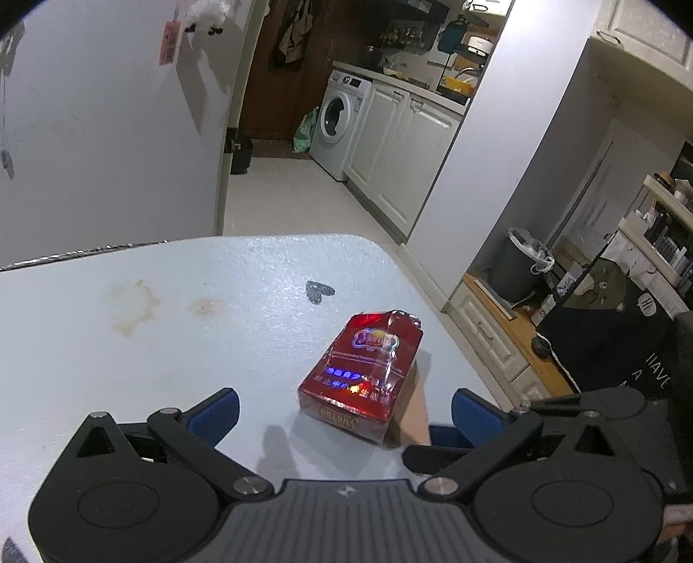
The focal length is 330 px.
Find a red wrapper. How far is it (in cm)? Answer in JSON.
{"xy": [352, 388], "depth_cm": 18.3}
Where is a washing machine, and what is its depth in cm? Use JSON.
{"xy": [345, 94], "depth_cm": 200.8}
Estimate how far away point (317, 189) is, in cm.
216.1
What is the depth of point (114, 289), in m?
0.213
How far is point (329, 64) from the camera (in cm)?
221.5
